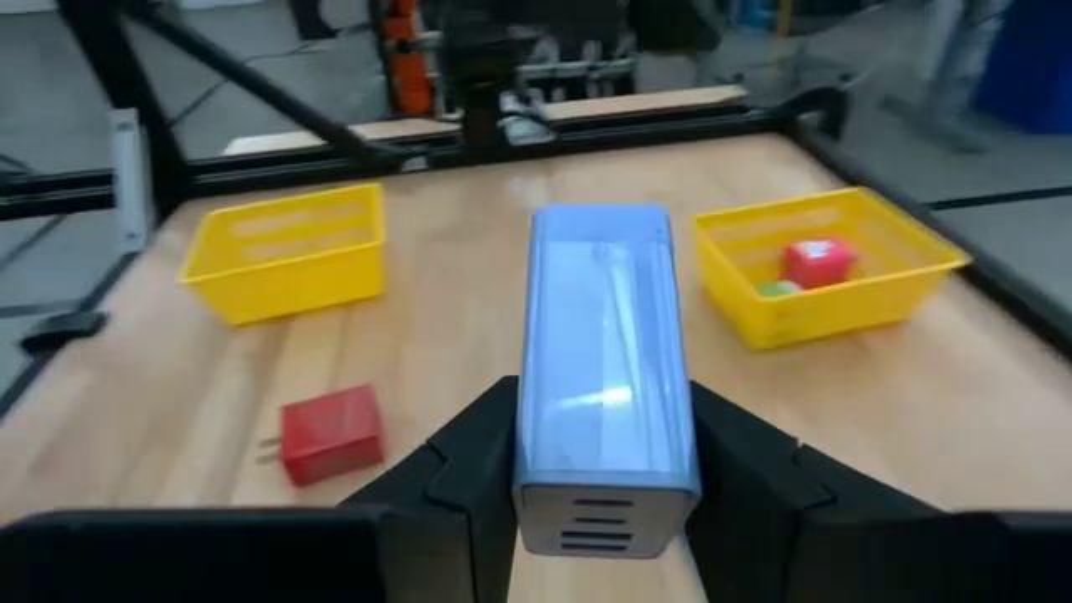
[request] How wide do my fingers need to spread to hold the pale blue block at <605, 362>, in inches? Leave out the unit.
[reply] 1.0
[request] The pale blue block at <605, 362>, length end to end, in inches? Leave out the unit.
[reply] 2.5
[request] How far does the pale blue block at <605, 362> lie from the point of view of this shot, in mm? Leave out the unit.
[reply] 83
